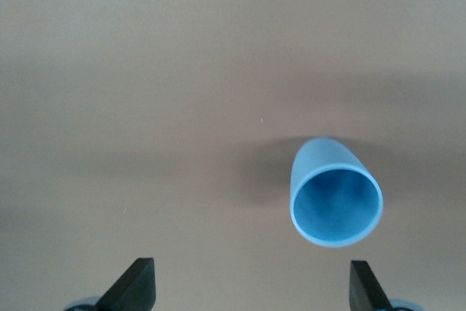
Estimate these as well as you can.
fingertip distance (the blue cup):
19.6 cm
